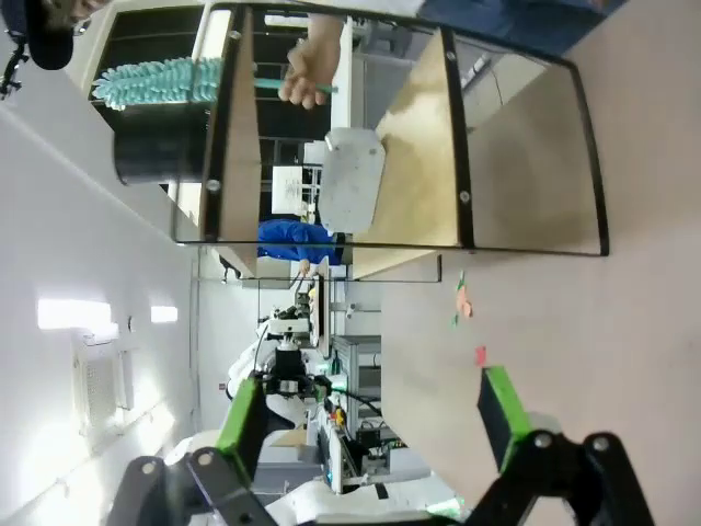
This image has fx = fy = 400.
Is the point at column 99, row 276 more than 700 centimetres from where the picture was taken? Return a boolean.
false
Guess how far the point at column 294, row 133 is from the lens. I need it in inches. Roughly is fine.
approximately 242 inches
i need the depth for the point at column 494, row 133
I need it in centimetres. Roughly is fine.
approximately 51 centimetres
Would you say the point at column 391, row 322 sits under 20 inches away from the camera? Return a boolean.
false
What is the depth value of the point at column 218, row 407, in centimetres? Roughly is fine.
approximately 574 centimetres
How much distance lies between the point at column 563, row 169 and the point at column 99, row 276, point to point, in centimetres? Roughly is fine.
approximately 326 centimetres
